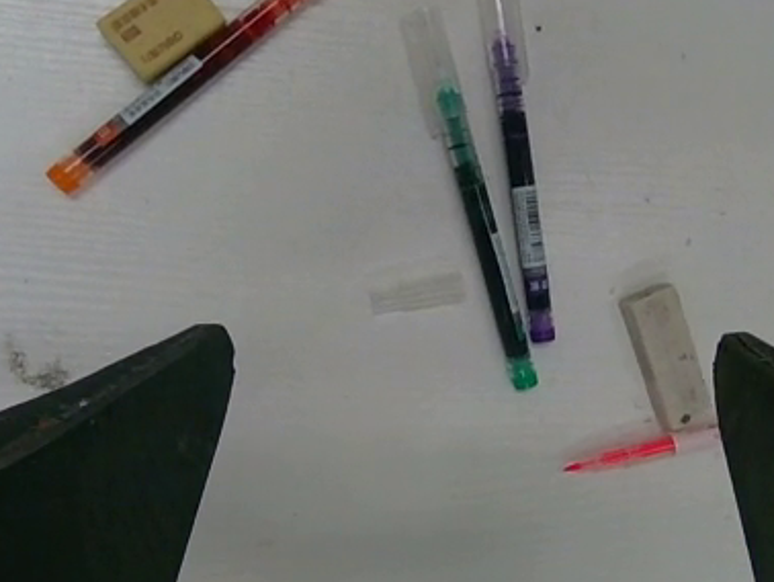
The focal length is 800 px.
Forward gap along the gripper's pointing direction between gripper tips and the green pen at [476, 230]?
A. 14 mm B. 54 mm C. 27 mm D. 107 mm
D
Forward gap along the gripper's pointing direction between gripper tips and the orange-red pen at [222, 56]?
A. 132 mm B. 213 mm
A
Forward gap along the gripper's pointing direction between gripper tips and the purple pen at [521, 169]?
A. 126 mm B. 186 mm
A
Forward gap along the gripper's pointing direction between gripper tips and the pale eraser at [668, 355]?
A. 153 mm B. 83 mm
B
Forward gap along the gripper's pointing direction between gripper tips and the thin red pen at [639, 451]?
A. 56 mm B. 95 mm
A
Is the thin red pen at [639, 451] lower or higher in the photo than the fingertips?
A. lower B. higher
A
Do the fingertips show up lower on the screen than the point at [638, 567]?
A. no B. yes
A
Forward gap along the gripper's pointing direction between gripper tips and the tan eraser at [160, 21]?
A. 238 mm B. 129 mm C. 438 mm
B
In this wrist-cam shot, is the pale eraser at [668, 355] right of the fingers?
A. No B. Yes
B
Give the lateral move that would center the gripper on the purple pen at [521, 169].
Right: 13 mm
